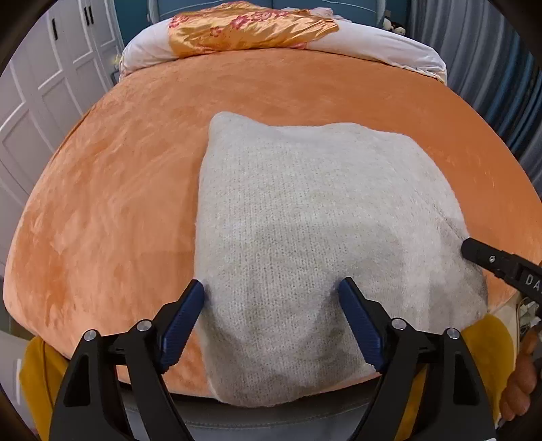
[request] depth check: the folded grey knit sweater near (x=305, y=237) beyond the spot at (x=203, y=83)? Return a boolean.
[reply] False
[request] Which one's further back, the spot at (x=328, y=168) or the spot at (x=221, y=235)?
[reply] spot at (x=328, y=168)
[request] distance from camera to the spot at (x=100, y=289), in inches?
[reply] 6.9
[request] Say the depth of the spot at (x=222, y=341). Give it in inches.
[reply] 4.1
[request] Give me the direct distance from the spot at (x=328, y=168) to the folded grey knit sweater near (x=305, y=237). Give it in inches.
[reply] 2.7
[request] How far does the camera sit from the spot at (x=323, y=177), in inches?
[reply] 6.1
